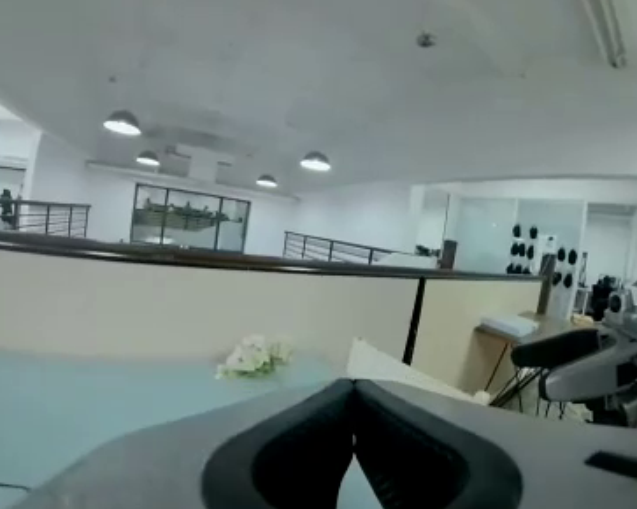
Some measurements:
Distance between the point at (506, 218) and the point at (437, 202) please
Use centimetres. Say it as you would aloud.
one hundred thirty-nine centimetres

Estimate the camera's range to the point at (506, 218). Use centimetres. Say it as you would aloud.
four hundred nineteen centimetres

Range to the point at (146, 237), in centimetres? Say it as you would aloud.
five hundred five centimetres

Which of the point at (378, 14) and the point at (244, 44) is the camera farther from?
the point at (244, 44)

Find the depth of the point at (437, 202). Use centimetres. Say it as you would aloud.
four hundred ninety-seven centimetres

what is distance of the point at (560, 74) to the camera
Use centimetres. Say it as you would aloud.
one hundred ninety-seven centimetres

